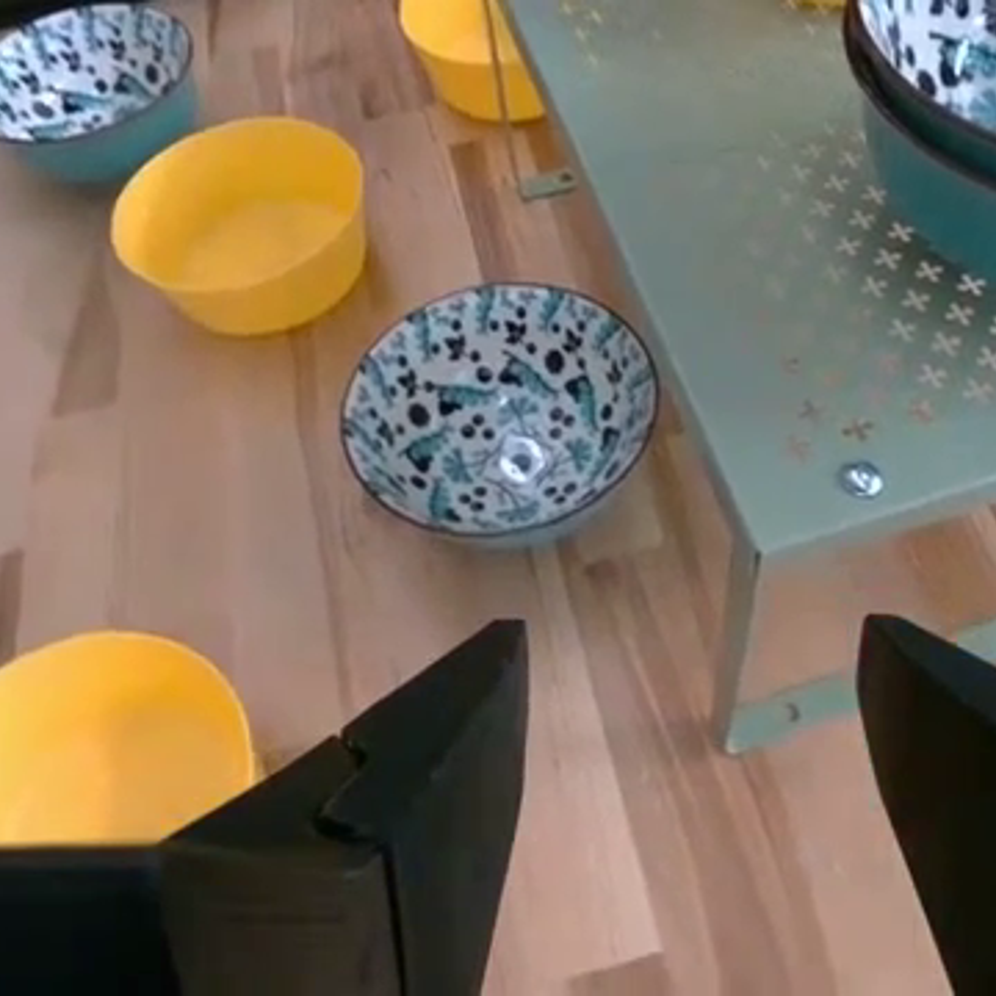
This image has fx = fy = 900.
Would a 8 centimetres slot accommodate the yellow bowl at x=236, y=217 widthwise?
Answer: no
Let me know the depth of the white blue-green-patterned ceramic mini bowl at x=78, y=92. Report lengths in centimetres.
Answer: roughly 51.6 centimetres
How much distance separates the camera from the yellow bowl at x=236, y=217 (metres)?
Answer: roughly 0.471 metres
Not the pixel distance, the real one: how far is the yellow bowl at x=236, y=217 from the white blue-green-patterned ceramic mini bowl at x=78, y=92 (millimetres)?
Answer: roughly 150 millimetres
